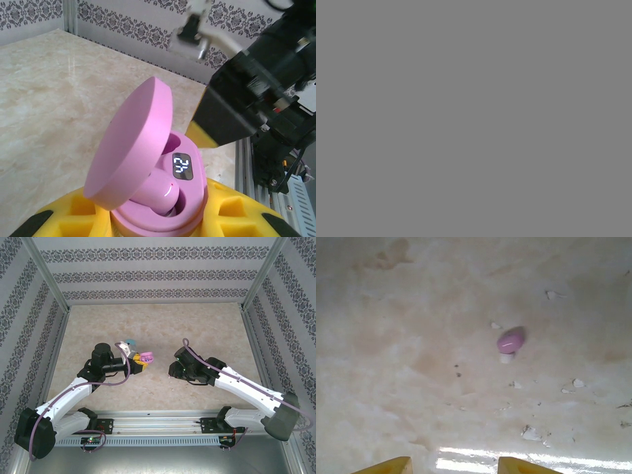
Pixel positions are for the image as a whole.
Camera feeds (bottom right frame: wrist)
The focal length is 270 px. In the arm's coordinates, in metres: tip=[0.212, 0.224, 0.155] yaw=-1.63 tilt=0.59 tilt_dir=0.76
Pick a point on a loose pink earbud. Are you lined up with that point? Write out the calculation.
Loose pink earbud: pixel (510, 340)
Spot straight below the gripper: (530, 400)
Offset right in the picture ≈ -0.014 m
Offset up in the picture ≈ 0.050 m
Picture right, in the arm's axes = (cos(yaw), sin(yaw)) = (cos(-1.63), sin(-1.63)) = (-0.059, -0.998)
Picture up, in the arm's axes = (-sin(yaw), cos(yaw)) = (0.998, -0.059)
Move = offset right · picture right + offset up · picture up = -0.014 · (-0.059, -0.998) + 0.050 · (0.998, -0.059) = (0.051, 0.011) m
New position = tip + move = (0.212, 0.224) + (0.051, 0.011) = (0.263, 0.235) m
Distance to move = √(0.051² + 0.011²) = 0.052 m
Lined up (within 0.02 m)? 0.052 ≥ 0.02, so no
